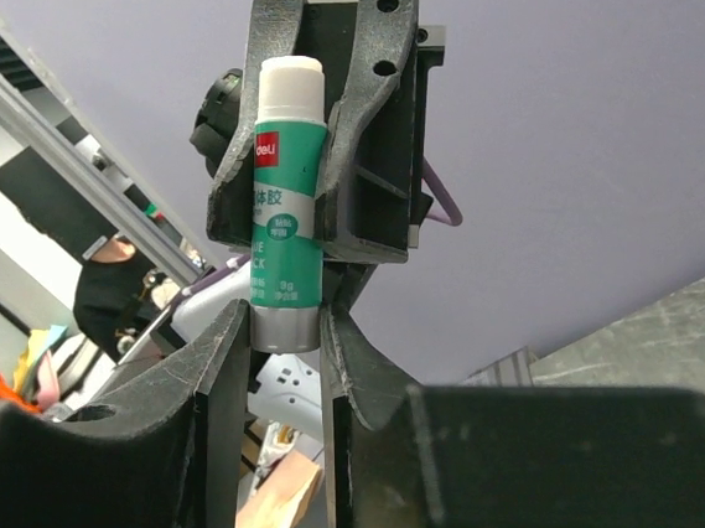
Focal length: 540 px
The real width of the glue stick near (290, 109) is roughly 15 mm.
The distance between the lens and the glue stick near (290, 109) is 137 mm.
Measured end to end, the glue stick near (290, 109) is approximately 76 mm.
